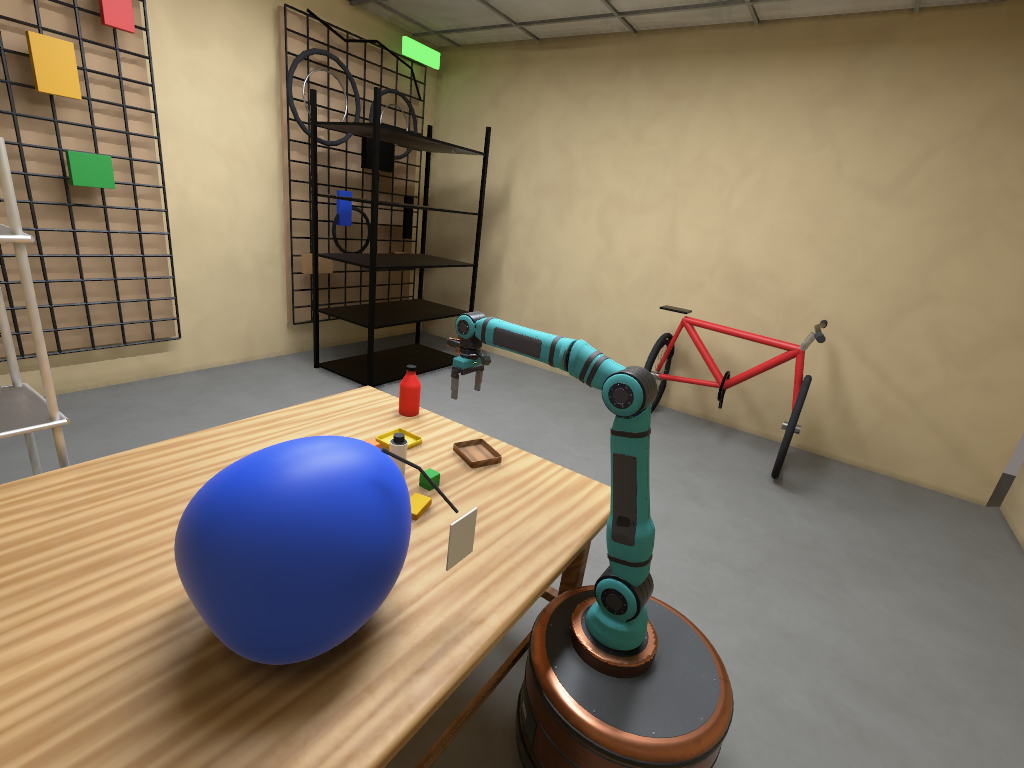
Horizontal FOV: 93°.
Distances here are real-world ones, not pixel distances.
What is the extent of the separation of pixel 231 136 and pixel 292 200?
63.1cm

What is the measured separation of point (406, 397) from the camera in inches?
82.28

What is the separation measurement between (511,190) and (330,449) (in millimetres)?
4906

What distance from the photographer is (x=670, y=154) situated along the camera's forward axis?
14.232 feet

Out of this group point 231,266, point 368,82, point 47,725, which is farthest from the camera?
point 368,82

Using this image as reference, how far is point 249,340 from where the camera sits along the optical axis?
4587mm

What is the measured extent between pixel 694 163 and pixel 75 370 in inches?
202.42

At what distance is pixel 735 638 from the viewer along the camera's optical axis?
7.024 feet

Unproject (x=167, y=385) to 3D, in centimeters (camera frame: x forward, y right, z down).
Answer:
(390.1, -274.4, 1.2)

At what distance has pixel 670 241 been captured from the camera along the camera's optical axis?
4494 millimetres

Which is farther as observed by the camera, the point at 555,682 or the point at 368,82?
the point at 368,82

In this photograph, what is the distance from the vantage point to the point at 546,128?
4.930 meters

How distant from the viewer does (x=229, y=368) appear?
4.404m

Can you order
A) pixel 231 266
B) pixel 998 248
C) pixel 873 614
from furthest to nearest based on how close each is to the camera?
1. pixel 231 266
2. pixel 998 248
3. pixel 873 614

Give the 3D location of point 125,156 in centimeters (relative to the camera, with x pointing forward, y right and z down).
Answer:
(339.6, -268.1, -157.8)

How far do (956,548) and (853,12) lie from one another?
3694mm

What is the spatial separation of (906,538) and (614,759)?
291.4 cm

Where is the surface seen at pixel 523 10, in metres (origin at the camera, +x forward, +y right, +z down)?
(4.163, 0.098, -3.175)

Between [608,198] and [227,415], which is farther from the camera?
[608,198]

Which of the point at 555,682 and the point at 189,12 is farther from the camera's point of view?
the point at 189,12

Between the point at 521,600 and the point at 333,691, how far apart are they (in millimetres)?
456

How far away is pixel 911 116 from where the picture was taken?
341.9 centimetres

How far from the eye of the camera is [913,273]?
11.778 ft
